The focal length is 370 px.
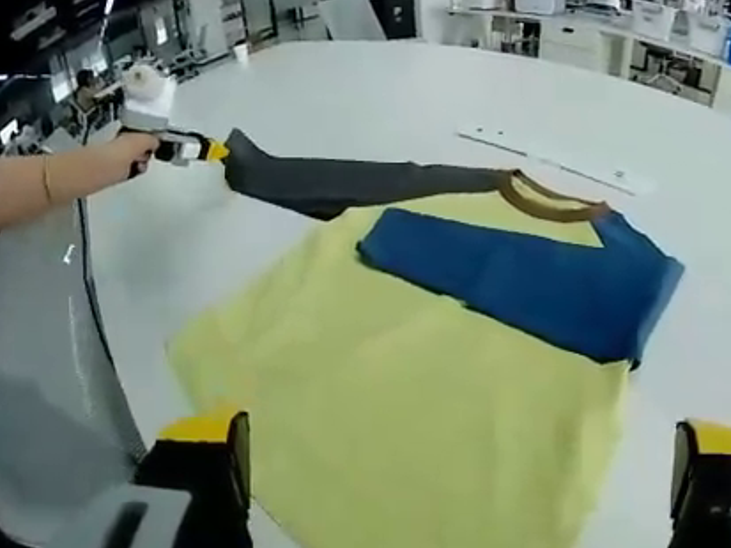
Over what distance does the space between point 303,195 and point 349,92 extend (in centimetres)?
44.5

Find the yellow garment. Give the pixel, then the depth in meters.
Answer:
(422,414), 0.244 meters

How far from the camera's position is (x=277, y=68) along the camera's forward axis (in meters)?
1.180

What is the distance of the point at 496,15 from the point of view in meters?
1.936

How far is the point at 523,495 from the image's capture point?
0.613ft

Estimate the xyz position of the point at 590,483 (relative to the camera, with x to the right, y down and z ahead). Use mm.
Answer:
(132, 139, 178)

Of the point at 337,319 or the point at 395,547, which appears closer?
the point at 395,547

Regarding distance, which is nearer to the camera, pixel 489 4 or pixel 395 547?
pixel 395 547

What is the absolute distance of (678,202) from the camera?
1.129 ft

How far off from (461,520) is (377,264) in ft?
0.770

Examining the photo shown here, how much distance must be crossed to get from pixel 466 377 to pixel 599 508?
134 mm

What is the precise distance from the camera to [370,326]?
30.7 cm

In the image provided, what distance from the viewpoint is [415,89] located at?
741mm

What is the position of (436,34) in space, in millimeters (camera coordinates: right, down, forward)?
(459, -1882, 2455)

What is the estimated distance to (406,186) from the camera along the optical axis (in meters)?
0.440

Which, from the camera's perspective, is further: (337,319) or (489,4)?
(489,4)

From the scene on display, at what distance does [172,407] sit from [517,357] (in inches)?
11.54

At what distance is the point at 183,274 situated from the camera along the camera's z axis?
0.407 meters
